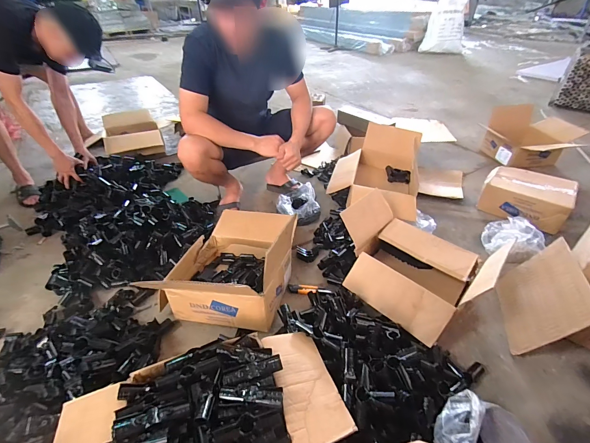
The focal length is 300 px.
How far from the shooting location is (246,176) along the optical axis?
5.809 ft

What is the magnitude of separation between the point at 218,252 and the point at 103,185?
68.9cm

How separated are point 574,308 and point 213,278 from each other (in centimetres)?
102.8

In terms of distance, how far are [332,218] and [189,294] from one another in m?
0.73

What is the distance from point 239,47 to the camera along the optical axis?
3.379 ft

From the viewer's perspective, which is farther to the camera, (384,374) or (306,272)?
(306,272)

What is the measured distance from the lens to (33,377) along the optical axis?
0.74 meters

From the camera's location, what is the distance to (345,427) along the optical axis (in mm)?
610

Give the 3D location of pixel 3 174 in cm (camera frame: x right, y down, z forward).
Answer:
(-177.5, -28.3, 181.8)

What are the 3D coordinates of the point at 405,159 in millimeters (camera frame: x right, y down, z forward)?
(557, -313, 1504)

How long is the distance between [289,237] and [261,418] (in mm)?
533

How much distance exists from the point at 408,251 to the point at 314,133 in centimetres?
67.7

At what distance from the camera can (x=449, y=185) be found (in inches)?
64.99

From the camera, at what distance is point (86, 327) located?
0.89 meters

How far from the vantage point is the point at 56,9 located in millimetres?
1280

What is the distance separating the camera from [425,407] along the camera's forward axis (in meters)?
0.66

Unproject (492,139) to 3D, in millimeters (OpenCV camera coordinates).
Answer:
(1336, -556, 2022)

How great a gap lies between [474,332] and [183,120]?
1.23m

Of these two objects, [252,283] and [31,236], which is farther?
[31,236]

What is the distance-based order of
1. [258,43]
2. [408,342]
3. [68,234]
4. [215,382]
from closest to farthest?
[215,382] < [408,342] < [258,43] < [68,234]

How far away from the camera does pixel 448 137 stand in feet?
6.29

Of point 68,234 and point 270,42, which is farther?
point 68,234

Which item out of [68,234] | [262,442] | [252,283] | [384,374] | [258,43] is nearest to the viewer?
[262,442]
